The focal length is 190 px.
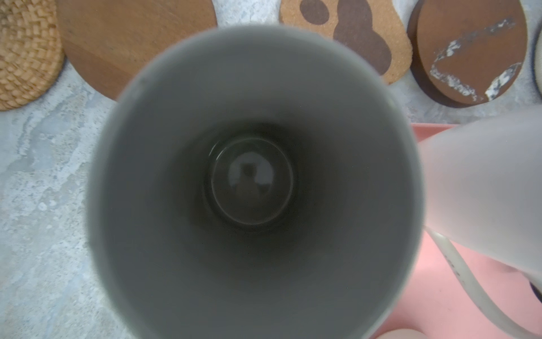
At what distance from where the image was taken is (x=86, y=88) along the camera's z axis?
0.467ft

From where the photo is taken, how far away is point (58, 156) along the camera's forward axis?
5.60 inches

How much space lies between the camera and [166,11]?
0.135m

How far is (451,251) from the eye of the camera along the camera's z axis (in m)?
0.134

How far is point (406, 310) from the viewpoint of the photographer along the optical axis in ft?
0.571

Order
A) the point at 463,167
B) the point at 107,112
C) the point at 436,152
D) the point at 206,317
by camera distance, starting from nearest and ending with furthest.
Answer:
the point at 206,317 < the point at 463,167 < the point at 436,152 < the point at 107,112

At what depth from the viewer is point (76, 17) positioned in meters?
0.130

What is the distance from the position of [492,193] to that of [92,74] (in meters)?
0.240

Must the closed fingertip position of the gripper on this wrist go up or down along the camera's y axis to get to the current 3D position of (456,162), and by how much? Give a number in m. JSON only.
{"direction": "up", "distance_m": 0.055}

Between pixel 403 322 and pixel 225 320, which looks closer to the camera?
pixel 225 320

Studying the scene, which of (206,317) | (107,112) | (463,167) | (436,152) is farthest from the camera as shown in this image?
(107,112)

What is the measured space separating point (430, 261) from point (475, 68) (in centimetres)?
16.2

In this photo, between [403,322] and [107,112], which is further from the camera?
[403,322]

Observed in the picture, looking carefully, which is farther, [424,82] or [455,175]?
[424,82]

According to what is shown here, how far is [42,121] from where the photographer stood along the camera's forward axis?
140 mm

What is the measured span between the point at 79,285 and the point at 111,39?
0.174 meters

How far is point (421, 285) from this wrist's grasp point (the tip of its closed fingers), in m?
0.169

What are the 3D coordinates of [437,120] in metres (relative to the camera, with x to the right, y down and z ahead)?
(0.153, -0.044, 0.171)

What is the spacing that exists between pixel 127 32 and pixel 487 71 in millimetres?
288

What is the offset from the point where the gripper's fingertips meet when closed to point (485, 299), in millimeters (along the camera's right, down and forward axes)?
(131, 21, 19)

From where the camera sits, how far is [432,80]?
158mm

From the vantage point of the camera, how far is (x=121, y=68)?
134 millimetres

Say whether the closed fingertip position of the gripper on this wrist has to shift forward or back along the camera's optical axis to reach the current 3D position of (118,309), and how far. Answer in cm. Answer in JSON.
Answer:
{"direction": "back", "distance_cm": 5.1}

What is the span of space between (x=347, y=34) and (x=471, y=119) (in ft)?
0.440

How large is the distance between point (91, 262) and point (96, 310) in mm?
37

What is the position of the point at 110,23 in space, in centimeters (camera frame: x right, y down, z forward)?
(-10.9, -9.7, 13.2)

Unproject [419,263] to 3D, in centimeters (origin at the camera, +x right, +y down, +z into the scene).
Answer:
(14.0, 7.8, 17.4)
